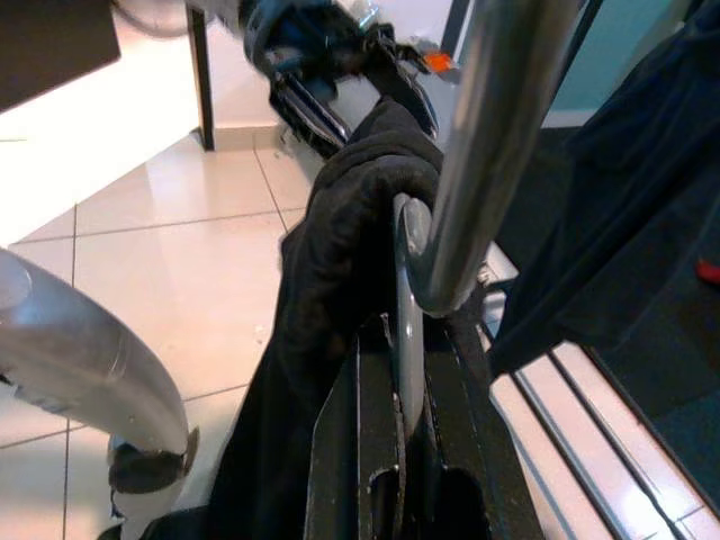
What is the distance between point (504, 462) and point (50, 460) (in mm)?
996

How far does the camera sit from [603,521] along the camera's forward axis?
0.85 metres

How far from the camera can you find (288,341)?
100 mm

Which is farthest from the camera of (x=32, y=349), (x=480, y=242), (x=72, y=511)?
(x=72, y=511)

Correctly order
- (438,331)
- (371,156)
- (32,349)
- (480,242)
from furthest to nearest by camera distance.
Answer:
(32,349)
(371,156)
(438,331)
(480,242)

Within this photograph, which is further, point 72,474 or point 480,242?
point 72,474

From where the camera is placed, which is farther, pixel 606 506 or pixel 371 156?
pixel 606 506

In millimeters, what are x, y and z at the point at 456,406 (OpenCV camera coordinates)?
(15, 22, 70)

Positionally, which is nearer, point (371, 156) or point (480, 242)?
point (480, 242)

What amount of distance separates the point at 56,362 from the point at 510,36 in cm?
48.0

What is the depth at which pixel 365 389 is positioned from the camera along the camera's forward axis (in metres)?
0.07

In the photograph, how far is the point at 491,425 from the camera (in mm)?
69

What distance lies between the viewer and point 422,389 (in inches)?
2.86

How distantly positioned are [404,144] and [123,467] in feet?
2.04

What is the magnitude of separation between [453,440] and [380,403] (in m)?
0.01

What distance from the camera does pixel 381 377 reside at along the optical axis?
7.4 cm

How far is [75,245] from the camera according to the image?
3.506 ft

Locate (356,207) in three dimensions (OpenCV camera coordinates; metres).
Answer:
(0.000, -0.012, 0.094)

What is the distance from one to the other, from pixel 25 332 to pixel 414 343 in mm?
433

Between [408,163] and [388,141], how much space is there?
2.9 cm

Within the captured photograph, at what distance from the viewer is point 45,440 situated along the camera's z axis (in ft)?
2.73

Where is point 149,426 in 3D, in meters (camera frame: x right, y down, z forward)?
(-0.241, 0.187, 0.528)

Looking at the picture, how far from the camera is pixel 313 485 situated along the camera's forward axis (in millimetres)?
64
